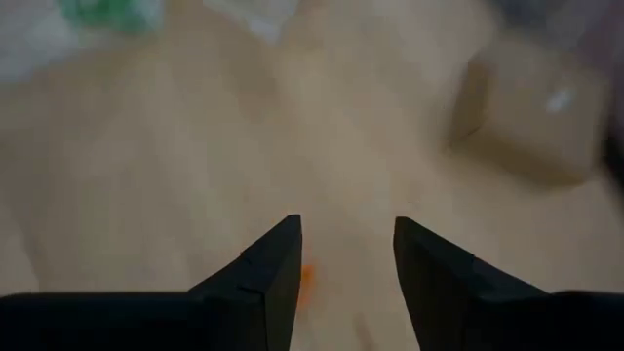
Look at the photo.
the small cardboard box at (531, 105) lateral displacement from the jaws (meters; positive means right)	+0.17
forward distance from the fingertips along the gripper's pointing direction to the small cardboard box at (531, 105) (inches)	7
